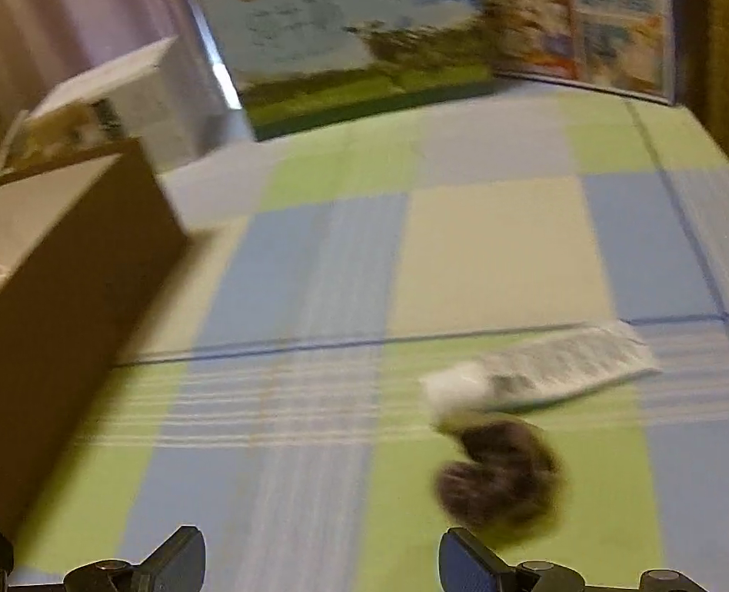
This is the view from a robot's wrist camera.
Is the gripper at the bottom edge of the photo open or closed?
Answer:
It is open.
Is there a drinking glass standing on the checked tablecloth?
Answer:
No, there is no drinking glass on the checked tablecloth.
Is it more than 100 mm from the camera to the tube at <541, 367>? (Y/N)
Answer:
Y
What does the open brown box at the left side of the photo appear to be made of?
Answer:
It appears to be made of cardboard.
